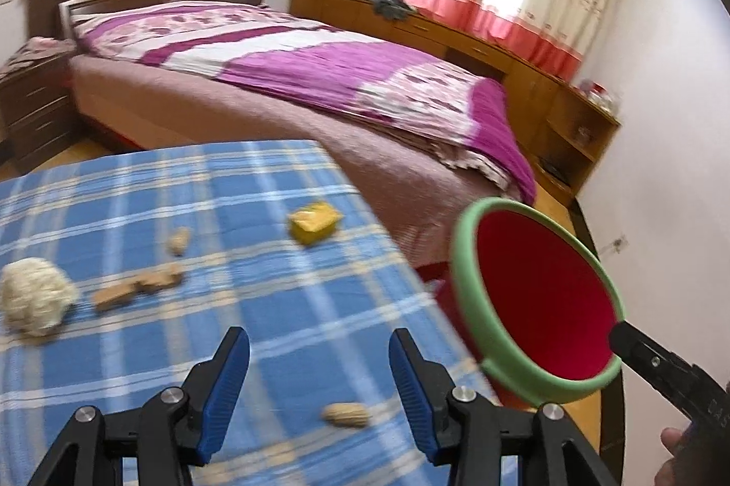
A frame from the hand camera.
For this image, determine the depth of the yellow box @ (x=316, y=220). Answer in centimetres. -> Around 26.7 cm
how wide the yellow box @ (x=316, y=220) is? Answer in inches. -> Around 1.3 in
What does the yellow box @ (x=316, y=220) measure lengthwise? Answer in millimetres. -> Around 48 mm
